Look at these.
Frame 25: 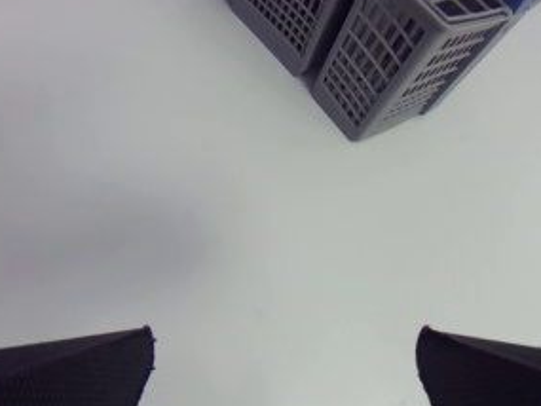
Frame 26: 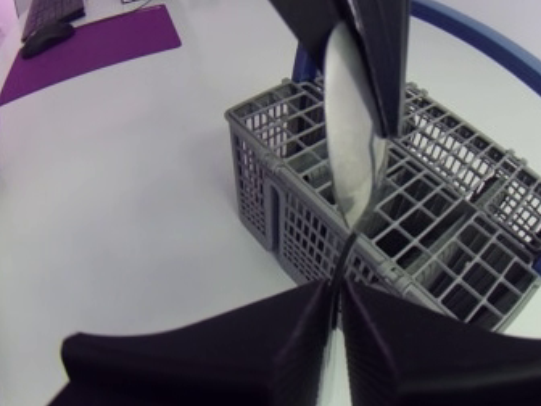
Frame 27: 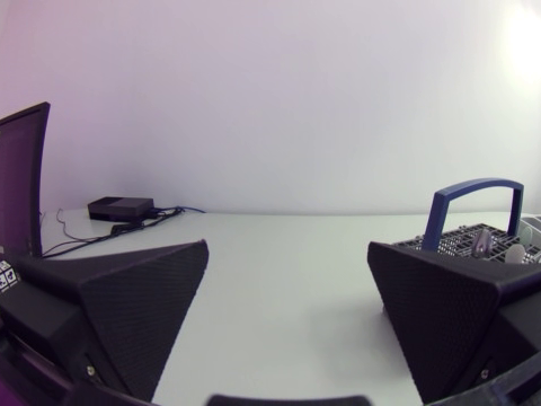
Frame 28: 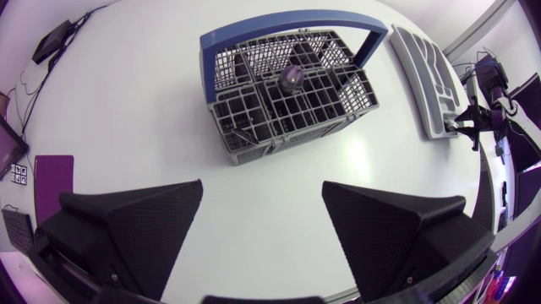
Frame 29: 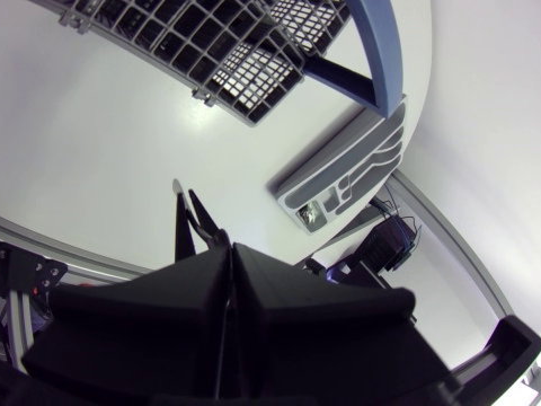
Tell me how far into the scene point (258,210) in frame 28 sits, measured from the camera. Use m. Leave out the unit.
0.293
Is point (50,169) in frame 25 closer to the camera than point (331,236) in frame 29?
yes
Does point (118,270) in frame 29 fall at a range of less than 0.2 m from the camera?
no
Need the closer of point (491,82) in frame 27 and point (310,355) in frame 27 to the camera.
point (310,355) in frame 27
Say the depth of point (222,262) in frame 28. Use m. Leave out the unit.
0.263
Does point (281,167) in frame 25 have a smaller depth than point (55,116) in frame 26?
yes
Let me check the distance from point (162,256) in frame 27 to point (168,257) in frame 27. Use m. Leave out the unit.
0.003
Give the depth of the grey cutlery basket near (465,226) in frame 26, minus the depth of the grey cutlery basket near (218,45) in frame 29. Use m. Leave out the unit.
0.041
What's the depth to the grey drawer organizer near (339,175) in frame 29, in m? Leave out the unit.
0.535
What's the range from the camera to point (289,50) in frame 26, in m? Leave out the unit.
0.557
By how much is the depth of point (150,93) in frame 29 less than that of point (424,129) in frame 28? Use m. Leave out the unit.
0.130
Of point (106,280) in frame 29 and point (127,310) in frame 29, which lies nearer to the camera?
point (127,310) in frame 29
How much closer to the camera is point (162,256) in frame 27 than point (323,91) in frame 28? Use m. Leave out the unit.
0.153
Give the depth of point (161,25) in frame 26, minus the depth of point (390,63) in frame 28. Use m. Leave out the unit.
0.210
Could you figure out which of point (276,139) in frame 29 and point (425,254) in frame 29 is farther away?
point (425,254) in frame 29
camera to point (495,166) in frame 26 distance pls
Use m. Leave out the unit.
0.217
